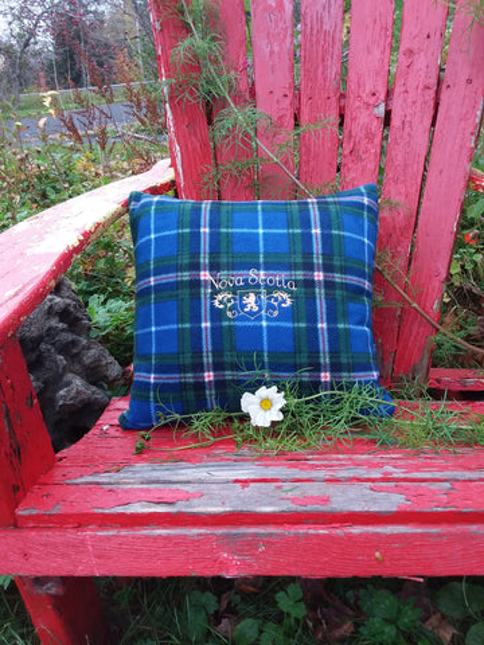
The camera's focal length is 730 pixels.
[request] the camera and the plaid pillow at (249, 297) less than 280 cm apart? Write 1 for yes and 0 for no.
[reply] 1
